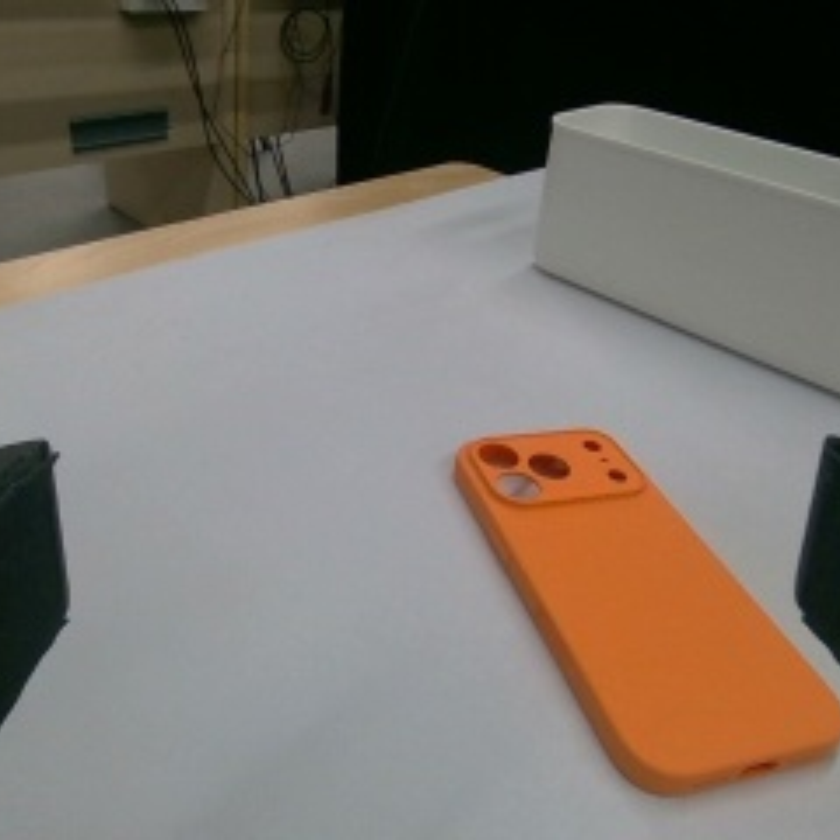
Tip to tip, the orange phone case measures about 15.0 centimetres.
